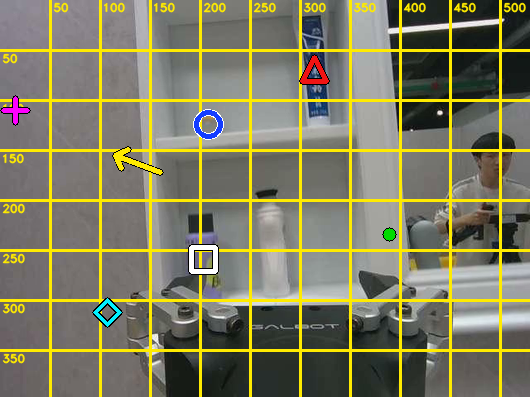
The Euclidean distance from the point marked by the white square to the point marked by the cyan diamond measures 21.7 centimeters.
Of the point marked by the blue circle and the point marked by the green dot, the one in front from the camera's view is the point marked by the green dot.
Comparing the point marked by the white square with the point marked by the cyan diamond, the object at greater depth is the point marked by the cyan diamond.
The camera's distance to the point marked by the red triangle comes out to 46.2 centimeters.
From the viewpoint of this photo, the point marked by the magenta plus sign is 52.9 centimeters away.
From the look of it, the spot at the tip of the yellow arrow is 52.8 centimeters from the camera.
